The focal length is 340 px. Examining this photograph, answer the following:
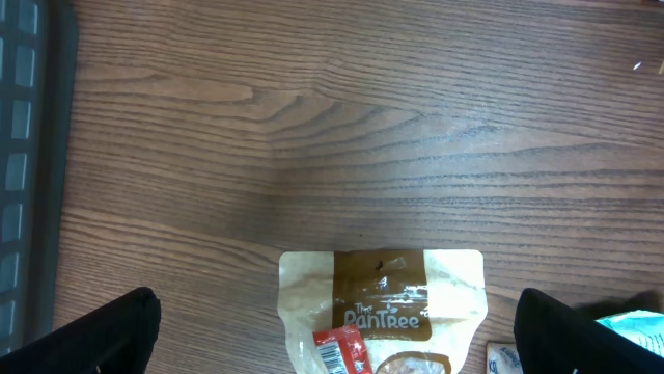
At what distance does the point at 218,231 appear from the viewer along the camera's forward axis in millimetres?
277

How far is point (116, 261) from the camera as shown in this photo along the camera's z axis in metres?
0.288

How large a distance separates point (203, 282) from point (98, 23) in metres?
0.233

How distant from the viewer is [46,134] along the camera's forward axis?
256mm

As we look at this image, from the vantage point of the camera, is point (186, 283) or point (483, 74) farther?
point (186, 283)

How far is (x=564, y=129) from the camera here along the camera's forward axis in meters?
0.243

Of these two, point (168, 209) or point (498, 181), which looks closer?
point (498, 181)

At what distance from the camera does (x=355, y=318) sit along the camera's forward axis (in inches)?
9.63

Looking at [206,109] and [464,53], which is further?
[206,109]

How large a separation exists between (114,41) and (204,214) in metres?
0.163

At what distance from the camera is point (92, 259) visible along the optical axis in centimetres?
29.1

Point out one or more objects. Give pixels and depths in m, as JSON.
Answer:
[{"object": "tan PanTree pouch", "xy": [383, 296], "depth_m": 0.248}]

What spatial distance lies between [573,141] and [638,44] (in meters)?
0.079

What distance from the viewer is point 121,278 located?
0.289 m

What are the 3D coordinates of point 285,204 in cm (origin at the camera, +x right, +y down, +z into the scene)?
(-3.8, 1.3, 26.9)

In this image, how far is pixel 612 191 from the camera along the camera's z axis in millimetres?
242

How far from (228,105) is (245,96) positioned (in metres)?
0.016

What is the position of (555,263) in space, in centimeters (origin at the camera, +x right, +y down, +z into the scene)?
(16.5, 5.6, 24.9)
